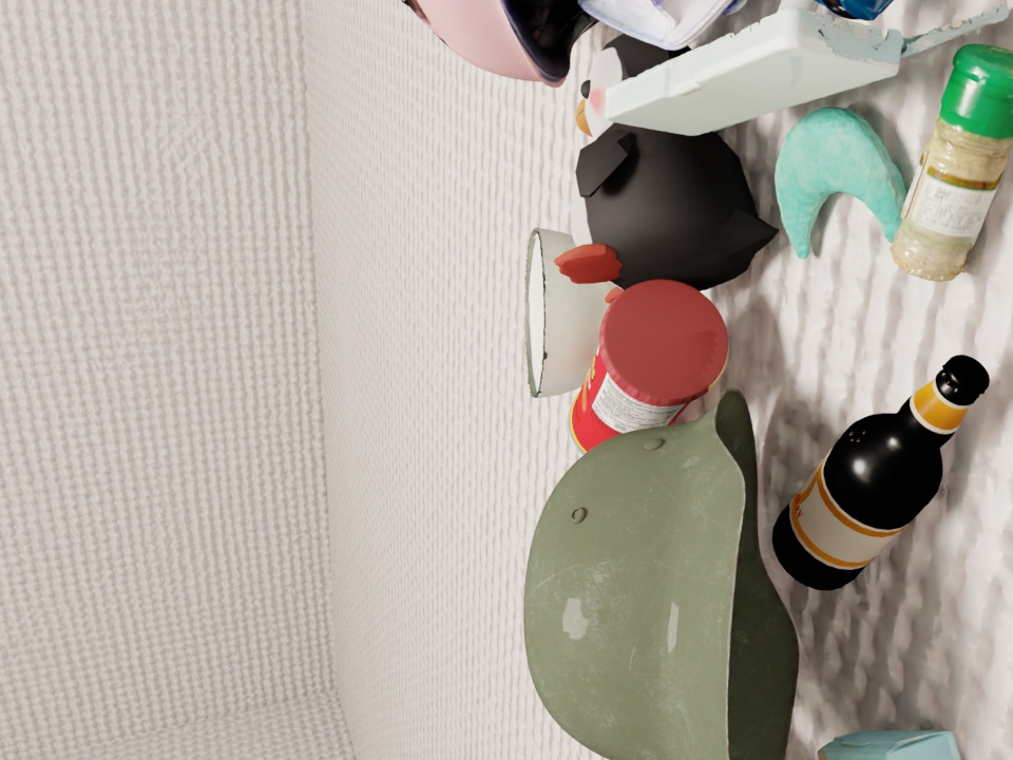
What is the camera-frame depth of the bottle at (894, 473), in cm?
53.7
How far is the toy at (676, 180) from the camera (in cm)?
67.0
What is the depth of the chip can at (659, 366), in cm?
73.0
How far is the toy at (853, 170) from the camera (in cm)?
57.2
